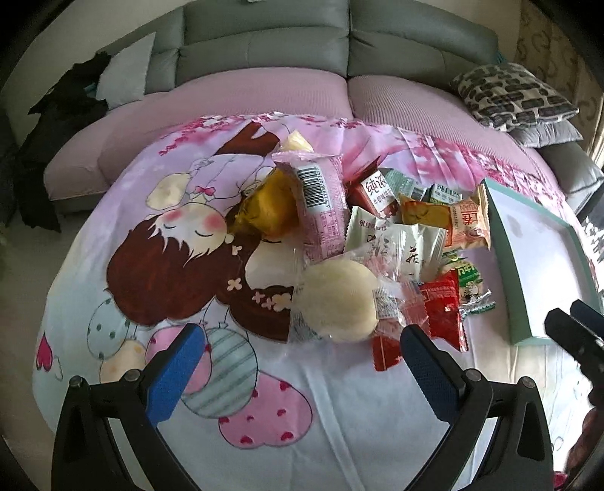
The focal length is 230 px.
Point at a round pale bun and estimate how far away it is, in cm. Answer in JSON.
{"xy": [335, 300], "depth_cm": 13.3}
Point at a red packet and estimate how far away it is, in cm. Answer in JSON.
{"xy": [442, 313], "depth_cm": 13.8}
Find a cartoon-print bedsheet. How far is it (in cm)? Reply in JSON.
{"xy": [124, 271], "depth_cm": 18.8}
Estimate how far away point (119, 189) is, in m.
0.260
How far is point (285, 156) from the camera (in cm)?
18.1
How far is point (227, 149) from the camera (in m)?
0.294
